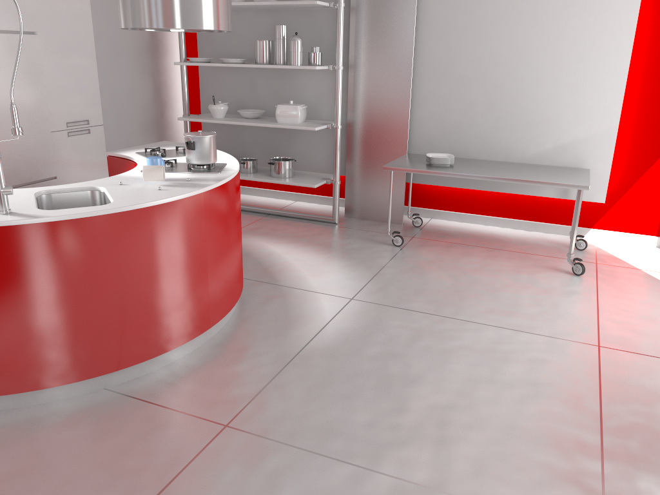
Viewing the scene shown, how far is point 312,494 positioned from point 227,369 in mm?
979

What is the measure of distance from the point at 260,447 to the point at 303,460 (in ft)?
0.63

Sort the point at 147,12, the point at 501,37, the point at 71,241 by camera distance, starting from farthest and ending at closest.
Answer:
the point at 501,37 → the point at 147,12 → the point at 71,241

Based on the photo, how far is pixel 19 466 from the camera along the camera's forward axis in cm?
221

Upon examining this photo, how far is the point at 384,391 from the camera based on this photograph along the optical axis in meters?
2.76

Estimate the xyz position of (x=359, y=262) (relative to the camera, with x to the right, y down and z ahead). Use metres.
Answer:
(0.23, 0.11, 4.47)

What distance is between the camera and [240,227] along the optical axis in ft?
11.5

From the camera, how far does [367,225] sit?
543 cm

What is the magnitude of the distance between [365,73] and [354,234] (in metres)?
1.46

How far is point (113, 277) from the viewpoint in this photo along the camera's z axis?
2577 mm

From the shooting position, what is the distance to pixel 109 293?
259 cm

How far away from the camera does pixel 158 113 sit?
19.8 feet

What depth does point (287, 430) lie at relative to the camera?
246cm

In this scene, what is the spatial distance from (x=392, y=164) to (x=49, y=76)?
9.66 ft

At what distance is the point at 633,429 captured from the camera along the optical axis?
8.24 ft

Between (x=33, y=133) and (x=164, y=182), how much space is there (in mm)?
2373

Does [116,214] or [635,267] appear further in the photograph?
[635,267]

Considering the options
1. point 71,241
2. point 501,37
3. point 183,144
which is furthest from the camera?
point 501,37

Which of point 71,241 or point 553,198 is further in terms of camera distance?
point 553,198

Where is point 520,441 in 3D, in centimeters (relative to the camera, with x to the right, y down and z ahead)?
(81, 82, 242)

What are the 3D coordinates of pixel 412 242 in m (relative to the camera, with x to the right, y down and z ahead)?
(0.71, -0.04, 4.95)

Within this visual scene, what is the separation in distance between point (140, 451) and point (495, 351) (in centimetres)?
190
